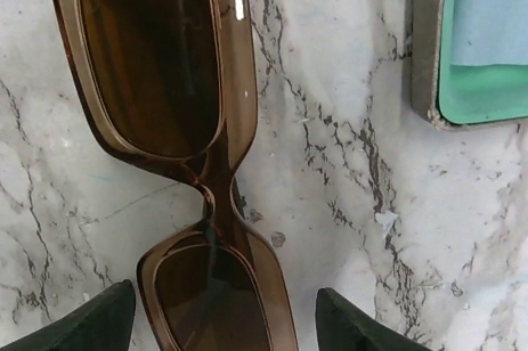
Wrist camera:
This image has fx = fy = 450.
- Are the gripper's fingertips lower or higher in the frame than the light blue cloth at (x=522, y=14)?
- lower
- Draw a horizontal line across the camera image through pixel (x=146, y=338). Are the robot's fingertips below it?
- nope
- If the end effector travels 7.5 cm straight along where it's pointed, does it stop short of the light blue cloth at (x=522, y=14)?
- nope
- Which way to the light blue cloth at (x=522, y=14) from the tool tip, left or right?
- right
